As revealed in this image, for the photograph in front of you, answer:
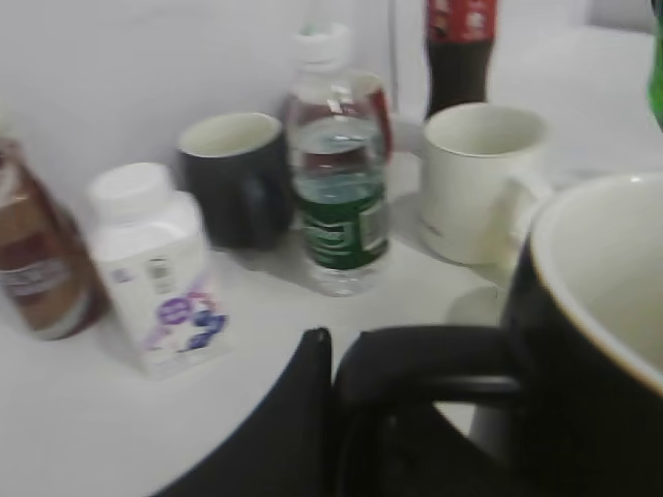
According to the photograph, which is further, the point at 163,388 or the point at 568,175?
the point at 568,175

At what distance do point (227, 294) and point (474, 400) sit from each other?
30.4 cm

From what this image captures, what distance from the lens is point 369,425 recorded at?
0.273ft

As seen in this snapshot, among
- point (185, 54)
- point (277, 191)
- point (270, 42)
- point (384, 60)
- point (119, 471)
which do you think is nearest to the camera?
point (119, 471)

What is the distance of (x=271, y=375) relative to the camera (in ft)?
0.999

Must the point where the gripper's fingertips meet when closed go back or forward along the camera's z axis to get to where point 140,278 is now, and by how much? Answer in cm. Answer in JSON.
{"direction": "forward", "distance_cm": 15.0}

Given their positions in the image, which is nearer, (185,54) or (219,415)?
(219,415)

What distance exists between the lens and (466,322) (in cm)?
32.0

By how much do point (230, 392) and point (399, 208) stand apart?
0.692ft

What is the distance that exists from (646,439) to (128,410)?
0.291 m

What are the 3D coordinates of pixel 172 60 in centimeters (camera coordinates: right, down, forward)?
(-13.0, -13.9, 41.7)

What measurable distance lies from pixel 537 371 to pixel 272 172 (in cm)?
30.9

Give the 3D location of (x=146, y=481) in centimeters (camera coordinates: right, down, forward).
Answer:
(-9.3, 12.7, 26.0)

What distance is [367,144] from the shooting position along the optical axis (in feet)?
0.976

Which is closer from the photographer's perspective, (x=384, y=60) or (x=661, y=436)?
(x=661, y=436)

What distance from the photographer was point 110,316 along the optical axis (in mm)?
362

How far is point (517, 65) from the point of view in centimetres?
65.9

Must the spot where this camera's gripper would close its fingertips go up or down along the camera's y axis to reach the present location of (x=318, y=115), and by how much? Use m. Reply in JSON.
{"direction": "up", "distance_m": 0.097}

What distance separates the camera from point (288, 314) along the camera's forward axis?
13.52 inches

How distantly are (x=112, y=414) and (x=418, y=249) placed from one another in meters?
0.230

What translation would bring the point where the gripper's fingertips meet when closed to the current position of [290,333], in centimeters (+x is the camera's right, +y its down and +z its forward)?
(-2.9, 3.5, 20.9)

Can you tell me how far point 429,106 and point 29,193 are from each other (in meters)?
0.334

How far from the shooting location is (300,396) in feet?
0.286

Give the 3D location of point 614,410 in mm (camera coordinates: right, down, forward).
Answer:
(36, 23, 65)

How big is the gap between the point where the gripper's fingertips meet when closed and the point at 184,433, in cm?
19.6

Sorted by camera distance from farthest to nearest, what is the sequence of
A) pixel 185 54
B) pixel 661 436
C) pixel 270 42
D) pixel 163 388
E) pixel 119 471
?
pixel 270 42
pixel 185 54
pixel 163 388
pixel 119 471
pixel 661 436

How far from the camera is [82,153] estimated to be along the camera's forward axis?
40.1cm
